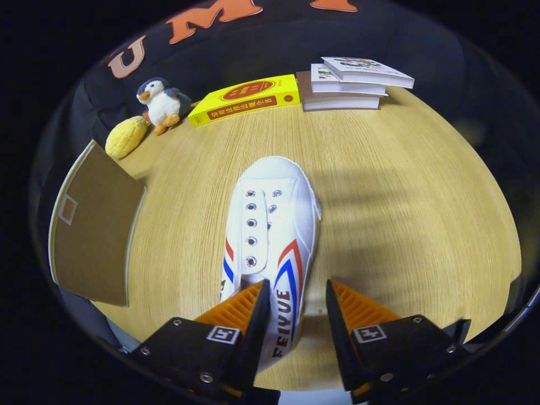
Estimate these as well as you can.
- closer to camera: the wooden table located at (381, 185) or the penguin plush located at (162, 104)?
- The wooden table
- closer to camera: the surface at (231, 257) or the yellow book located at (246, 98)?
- The surface at (231, 257)
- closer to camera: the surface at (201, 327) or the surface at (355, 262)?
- The surface at (201, 327)
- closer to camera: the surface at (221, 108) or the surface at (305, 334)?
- The surface at (305, 334)
